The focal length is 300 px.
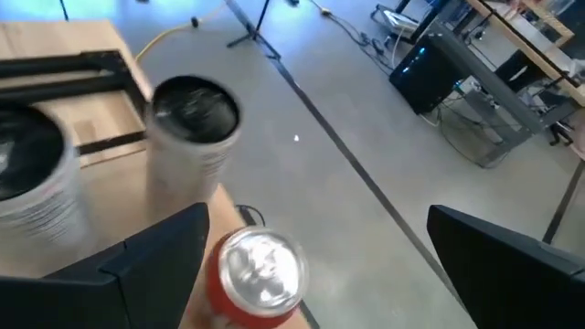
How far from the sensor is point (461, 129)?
2.844 meters

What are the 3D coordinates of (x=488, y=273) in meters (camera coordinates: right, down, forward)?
(0.051, 0.029, 0.079)

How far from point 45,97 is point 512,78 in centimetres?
309.6

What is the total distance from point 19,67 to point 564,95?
9.802 feet

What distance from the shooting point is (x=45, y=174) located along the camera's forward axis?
0.126 m

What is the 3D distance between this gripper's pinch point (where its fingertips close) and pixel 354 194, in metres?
1.738

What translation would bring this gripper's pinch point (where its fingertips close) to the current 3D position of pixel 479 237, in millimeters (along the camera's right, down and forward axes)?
(40, 2, -28)

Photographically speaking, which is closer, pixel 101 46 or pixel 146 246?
pixel 146 246

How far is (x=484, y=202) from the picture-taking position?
2343mm

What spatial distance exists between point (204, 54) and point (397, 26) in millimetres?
2220

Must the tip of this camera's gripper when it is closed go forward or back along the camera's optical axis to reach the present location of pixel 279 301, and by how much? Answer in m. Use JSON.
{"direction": "forward", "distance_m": 0.058}

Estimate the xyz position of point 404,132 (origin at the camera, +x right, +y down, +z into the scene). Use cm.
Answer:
(86.8, -25.7, 241.2)

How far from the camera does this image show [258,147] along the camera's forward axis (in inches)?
66.82

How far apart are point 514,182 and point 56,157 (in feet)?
11.019

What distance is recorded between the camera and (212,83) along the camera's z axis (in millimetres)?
194

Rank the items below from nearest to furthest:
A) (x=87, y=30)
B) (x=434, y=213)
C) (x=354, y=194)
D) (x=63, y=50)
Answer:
(x=434, y=213), (x=63, y=50), (x=87, y=30), (x=354, y=194)

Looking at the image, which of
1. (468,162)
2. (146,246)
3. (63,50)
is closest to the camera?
(146,246)

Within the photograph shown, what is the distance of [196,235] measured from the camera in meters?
0.094

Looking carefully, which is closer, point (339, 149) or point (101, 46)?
point (101, 46)

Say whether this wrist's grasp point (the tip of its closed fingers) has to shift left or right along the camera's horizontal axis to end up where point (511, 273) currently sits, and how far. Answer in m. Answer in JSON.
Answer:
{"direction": "right", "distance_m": 0.042}

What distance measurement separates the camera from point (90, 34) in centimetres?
55.4

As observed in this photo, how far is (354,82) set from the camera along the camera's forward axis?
8.264ft

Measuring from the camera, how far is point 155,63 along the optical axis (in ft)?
5.673

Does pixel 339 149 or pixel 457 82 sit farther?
pixel 457 82

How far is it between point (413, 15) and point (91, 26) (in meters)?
3.889

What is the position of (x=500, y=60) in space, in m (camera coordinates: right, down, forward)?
(1.961, -1.005, 2.836)

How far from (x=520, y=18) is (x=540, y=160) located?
178.1 centimetres
